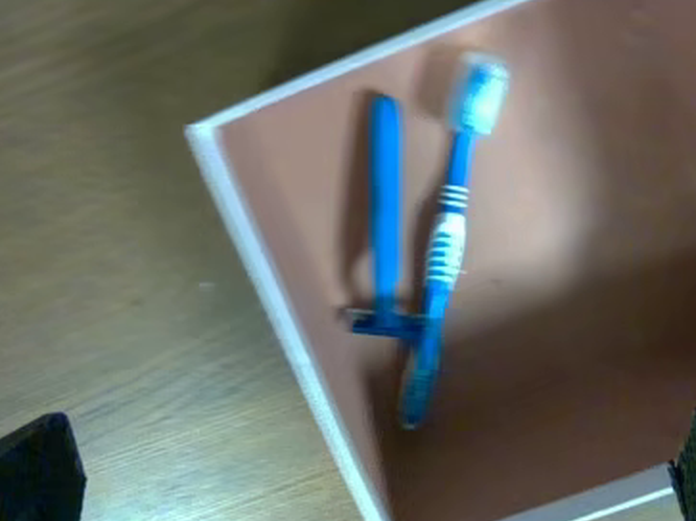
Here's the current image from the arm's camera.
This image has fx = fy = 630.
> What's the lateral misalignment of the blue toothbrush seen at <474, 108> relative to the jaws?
4.2 cm to the right
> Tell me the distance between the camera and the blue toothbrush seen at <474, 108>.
28.9 cm
